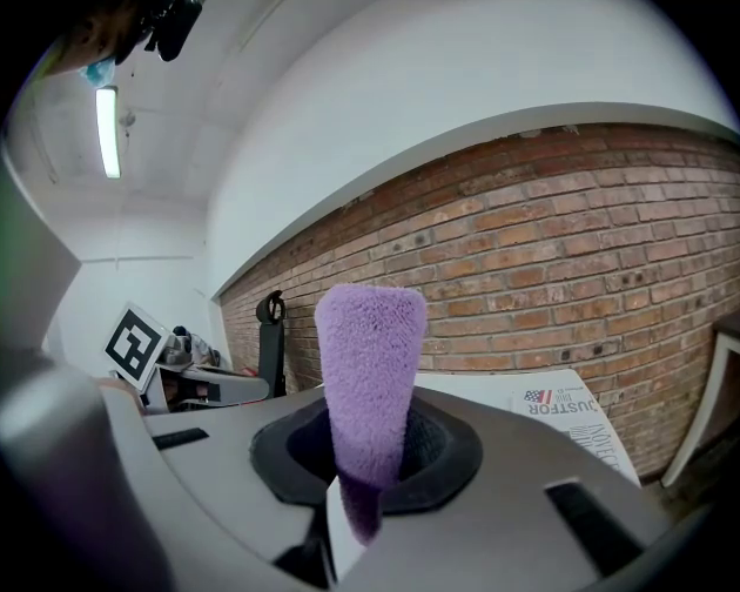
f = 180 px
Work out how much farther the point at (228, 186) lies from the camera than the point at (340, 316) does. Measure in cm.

130.6 centimeters

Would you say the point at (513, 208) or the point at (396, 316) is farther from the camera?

The point at (513, 208)

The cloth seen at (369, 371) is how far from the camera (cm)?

5.9 centimeters

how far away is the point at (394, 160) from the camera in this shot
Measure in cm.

44.5 centimeters

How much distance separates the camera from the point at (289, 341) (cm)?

107.8 centimeters

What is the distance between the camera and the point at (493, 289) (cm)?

44.5 centimeters

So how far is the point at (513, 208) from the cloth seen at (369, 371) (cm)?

58.7 centimeters

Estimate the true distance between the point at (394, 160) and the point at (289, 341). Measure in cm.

111.1 centimeters

